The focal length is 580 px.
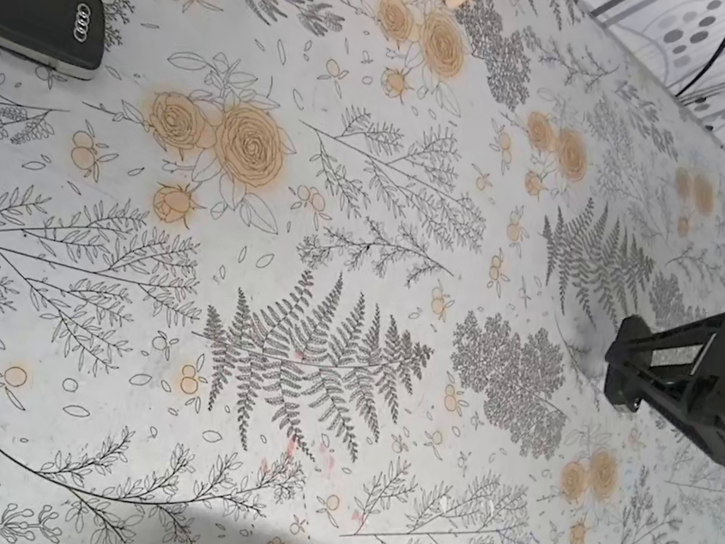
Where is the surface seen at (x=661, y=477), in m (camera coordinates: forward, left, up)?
(0.530, -0.259, -0.172)

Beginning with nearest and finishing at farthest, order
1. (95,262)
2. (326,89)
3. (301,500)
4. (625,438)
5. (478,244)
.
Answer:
(95,262) → (301,500) → (326,89) → (478,244) → (625,438)

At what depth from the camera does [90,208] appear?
25.9 centimetres

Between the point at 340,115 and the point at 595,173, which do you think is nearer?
the point at 340,115

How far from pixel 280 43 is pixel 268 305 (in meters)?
0.139

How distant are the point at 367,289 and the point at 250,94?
0.121m

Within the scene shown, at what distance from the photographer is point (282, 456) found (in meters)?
0.300

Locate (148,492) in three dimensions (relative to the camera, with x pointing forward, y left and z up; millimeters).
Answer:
(251, 101, -97)

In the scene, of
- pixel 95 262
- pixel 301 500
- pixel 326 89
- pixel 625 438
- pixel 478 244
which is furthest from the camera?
pixel 625 438

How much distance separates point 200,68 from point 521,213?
25.4cm

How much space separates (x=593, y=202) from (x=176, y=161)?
0.358 metres

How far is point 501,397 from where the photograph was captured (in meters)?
0.415

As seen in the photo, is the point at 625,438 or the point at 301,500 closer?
the point at 301,500

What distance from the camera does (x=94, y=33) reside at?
0.256m

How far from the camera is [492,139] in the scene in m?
0.448

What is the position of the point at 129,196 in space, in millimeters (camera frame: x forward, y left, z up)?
(272, 112, 33)

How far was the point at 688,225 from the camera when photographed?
614mm

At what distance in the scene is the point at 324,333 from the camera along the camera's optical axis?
330 millimetres

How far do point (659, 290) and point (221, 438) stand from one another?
44.2cm

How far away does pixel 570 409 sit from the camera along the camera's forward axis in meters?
0.463

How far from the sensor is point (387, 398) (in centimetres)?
35.1

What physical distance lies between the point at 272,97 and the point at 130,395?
172 millimetres

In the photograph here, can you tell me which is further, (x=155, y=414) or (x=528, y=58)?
(x=528, y=58)
